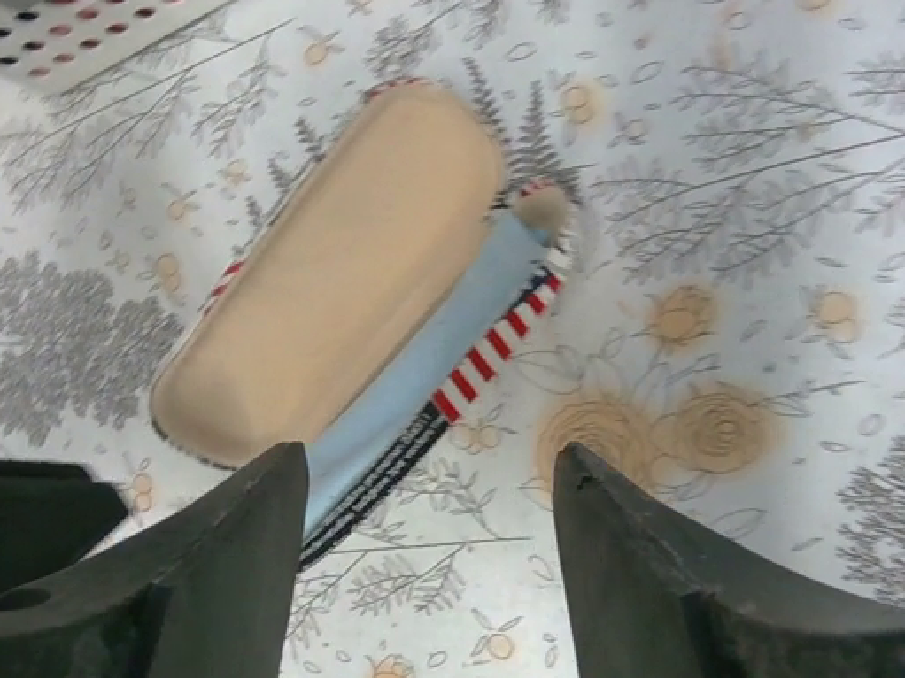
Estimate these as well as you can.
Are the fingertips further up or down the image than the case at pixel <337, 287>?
The fingertips are further down in the image.
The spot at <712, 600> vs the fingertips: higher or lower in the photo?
The spot at <712, 600> is lower in the photo.
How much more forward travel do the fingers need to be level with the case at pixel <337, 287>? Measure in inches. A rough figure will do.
5 in from the fingertips.
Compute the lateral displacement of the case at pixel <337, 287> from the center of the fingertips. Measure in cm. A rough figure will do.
3 cm to the left or so.
